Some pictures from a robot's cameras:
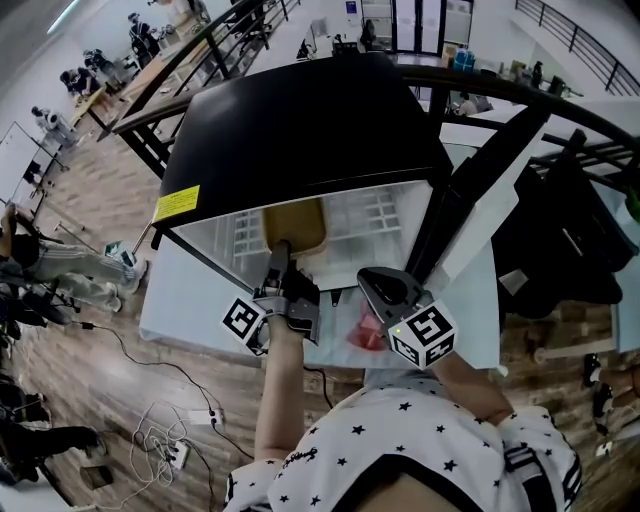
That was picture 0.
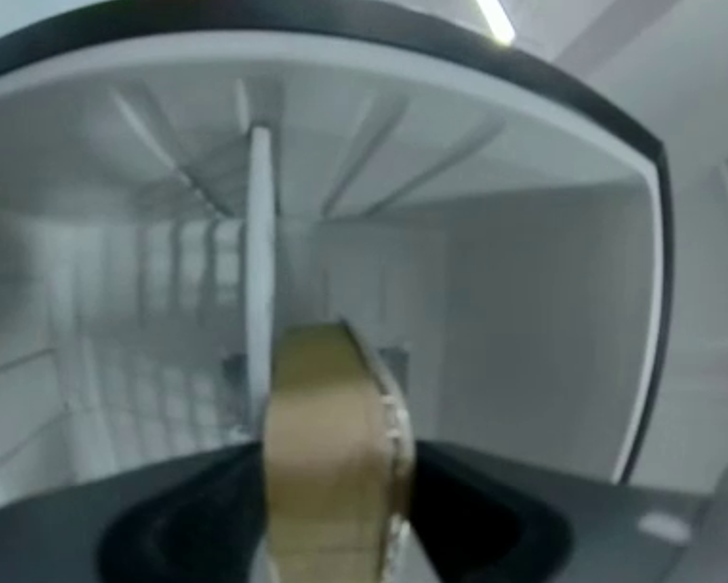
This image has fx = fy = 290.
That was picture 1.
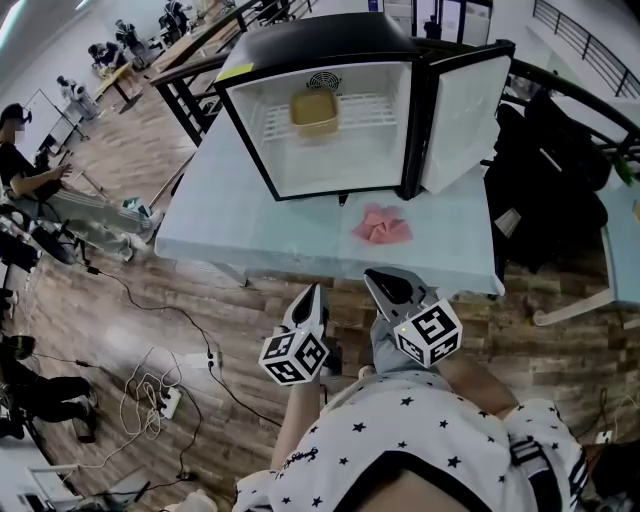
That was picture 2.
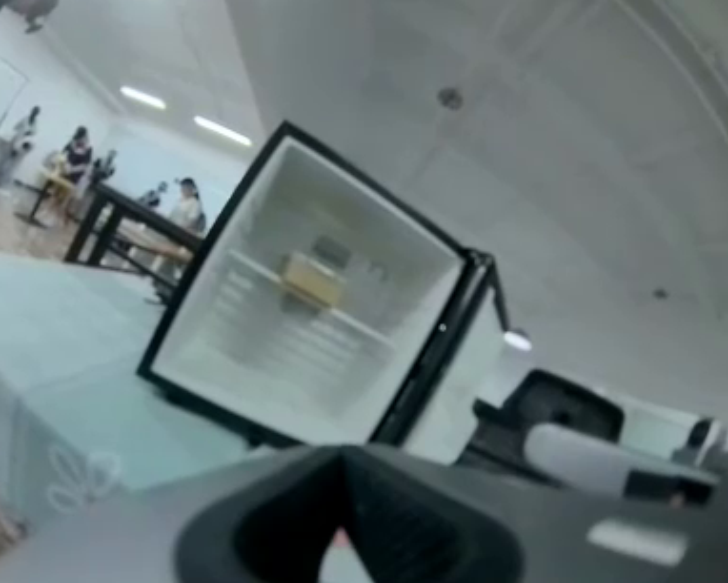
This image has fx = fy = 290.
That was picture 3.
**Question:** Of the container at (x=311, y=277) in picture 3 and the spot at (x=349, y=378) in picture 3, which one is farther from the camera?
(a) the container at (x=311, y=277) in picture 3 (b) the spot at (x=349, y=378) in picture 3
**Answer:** (b)

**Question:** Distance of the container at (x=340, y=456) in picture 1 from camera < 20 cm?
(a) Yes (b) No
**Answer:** (a)

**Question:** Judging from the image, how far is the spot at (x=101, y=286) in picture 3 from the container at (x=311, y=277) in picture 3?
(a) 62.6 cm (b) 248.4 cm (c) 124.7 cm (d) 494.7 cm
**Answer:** (a)

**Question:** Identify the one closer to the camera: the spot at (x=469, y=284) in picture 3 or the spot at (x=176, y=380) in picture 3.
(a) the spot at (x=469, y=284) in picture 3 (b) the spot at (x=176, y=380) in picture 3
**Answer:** (b)

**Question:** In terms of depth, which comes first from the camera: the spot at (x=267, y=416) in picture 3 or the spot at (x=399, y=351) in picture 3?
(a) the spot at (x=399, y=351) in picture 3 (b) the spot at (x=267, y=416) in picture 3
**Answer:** (b)

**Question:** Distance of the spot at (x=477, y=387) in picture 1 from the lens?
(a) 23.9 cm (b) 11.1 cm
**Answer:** (a)

